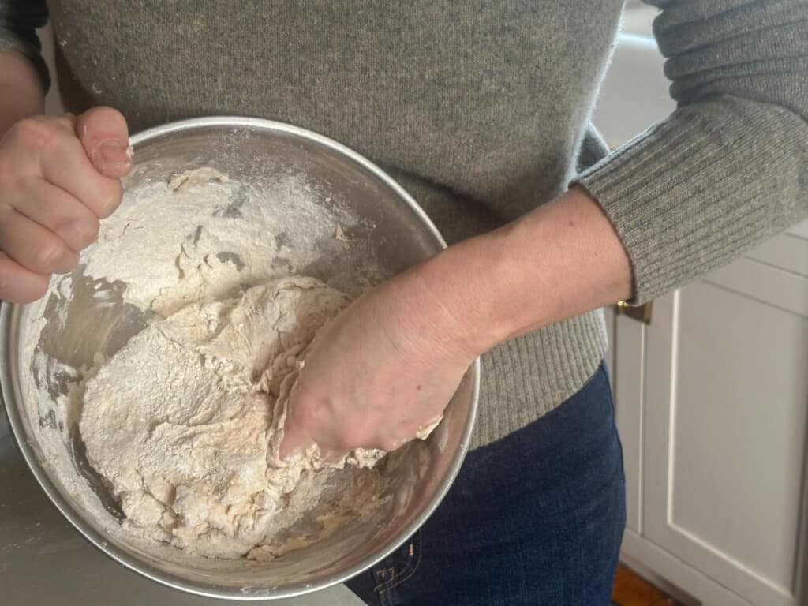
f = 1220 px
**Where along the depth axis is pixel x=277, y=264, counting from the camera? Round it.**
approximately 69 centimetres

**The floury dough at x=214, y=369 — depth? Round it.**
approximately 66 centimetres

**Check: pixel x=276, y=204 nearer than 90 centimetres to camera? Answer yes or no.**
yes

